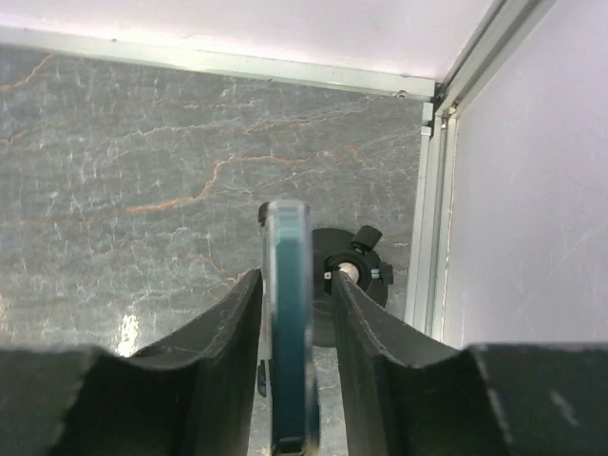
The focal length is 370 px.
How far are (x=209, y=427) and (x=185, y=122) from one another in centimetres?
38.2

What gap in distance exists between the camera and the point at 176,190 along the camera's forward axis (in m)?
0.386

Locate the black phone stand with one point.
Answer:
[353, 275]

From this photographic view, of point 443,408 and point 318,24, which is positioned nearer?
point 443,408

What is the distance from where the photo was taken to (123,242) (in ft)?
1.233

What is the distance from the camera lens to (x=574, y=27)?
236 millimetres

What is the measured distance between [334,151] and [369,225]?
0.092m

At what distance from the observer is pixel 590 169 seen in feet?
0.663

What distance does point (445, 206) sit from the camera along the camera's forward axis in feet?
1.249

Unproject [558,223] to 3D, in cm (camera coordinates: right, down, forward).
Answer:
(15.4, -0.3, 22.2)

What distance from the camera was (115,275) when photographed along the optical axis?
1.212 feet

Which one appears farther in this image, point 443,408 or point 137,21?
point 137,21

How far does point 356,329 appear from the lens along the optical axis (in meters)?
0.091

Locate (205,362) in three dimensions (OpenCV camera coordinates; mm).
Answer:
(-18, 24, 67)

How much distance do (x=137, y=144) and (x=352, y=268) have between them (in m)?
0.262

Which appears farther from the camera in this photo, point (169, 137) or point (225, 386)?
point (169, 137)

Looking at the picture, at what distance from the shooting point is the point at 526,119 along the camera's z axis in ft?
0.896

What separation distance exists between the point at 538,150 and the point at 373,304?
0.711ft
